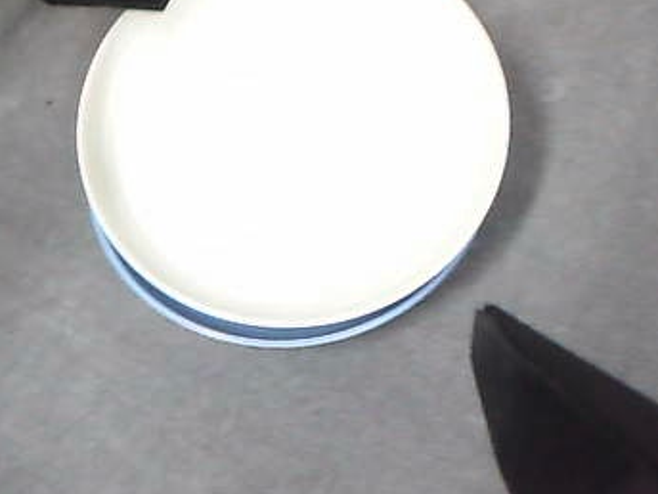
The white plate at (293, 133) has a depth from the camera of 43.0 cm.
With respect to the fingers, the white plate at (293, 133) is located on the right.
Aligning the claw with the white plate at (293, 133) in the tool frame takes 4.0 cm right and 8.5 cm down.
